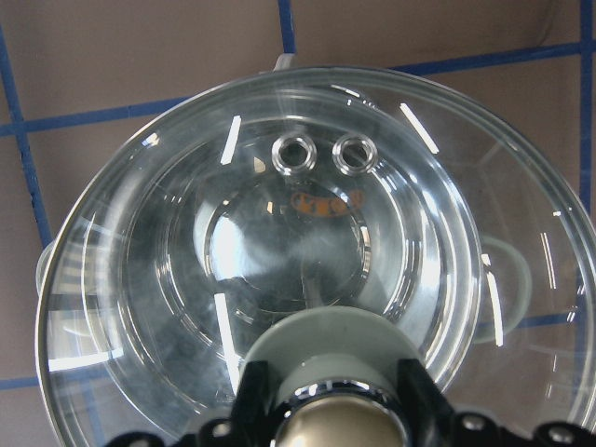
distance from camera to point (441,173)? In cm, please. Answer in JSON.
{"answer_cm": 22.2}
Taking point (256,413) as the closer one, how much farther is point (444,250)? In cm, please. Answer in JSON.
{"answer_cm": 12.1}
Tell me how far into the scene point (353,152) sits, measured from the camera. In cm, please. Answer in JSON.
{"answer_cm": 22.1}
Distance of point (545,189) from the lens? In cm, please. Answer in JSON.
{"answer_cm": 19.0}
